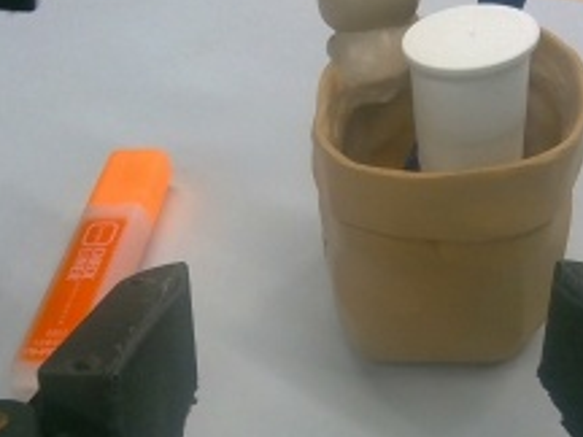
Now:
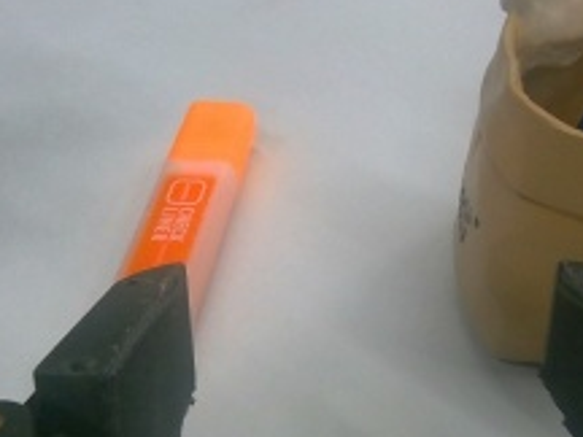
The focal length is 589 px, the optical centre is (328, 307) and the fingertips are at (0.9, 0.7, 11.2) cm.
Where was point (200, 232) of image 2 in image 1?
[109, 270]
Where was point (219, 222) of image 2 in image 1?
[130, 258]
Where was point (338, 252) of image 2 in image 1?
[238, 276]
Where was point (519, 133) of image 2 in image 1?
[324, 170]
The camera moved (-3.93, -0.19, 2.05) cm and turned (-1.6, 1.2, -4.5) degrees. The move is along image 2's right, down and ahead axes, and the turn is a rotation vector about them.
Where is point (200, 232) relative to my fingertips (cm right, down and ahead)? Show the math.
Same point in image 1: (109, 270)
Lens distortion: small
Corrected for the turn = (109, 270) rotated by (1.6, -1.2, 4.5) degrees = (99, 235)
Disparity in x = 99 - 200 = -101 px
Pixels from centre = 99 - 328 = -229 px
Depth = (focal length · move right - pixels from centre · move ahead) / disparity = (589 · (-3.93) - (-229) · 2.05) / (-101) = (-2314.77 - (-469.45)) / (-101) = -1845.32 / (-101) = 18.3 cm
Right of the camera = (x - centre x) · depth / focal length = (200 - 328) · 18.3 / 589 = -4.0 cm
Down from the camera = (y - centre y) · depth / focal length = (232 - 307) · 18.3 / 589 = -2.3 cm
Offset = (right, down, depth) - fingertips = (-4.0, -2.3, 18.3) - (0.9, 0.7, 11.2) = (-4.9, -3.0, 7.1) cm
Between the fingers? no
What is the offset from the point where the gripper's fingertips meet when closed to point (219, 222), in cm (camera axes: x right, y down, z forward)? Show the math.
Same point in image 1: (130, 258)
Lens distortion: small
Corrected for the turn = (130, 258) rotated by (1.6, -1.2, 4.5) degrees = (121, 225)
Disparity in x = 121 - 219 = -98 px
Pixels from centre = 121 - 328 = -207 px
Depth = (focal length · move right - pixels from centre · move ahead) / disparity = (589 · (-3.93) - (-207) · 2.05) / (-98) = (-2314.77 - (-424.35)) / (-98) = -1890.42 / (-98) = 19.3 cm
Right of the camera = (x - centre x) · depth / focal length = (219 - 328) · 19.3 / 589 = -3.6 cm
Down from the camera = (y - centre y) · depth / focal length = (222 - 307) · 19.3 / 589 = -2.8 cm
Offset = (right, down, depth) - fingertips = (-3.6, -2.8, 19.3) - (0.9, 0.7, 11.2) = (-4.5, -3.5, 8.1) cm
Between the fingers? no
